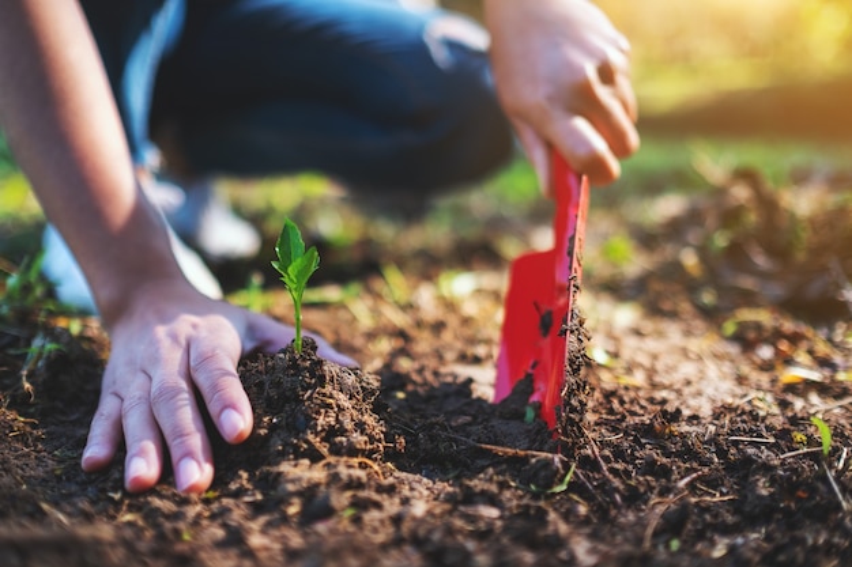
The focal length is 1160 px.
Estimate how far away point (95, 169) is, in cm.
69.1
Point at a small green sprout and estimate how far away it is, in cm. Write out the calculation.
Pixel: (296, 271)
Edge pixels: (291, 220), (301, 352)
Size in pixels = √((301 - 291)² + (352 - 220)²) = 132 px
Actual size ≈ 7.0 cm
Distance from the camera = focal length × actual size / size in pixels = 1160 × 7.0 / 132 = 61.5 cm
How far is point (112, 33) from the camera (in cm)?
94.9
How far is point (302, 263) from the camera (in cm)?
60.8
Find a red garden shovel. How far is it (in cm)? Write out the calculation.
Pixel: (543, 299)
Edge pixels: (530, 400), (568, 166)
Size in pixels = √((568 - 530)² + (400 - 166)²) = 237 px
Actual size ≈ 14.9 cm
Distance from the camera = focal length × actual size / size in pixels = 1160 × 14.9 / 237 = 72.9 cm
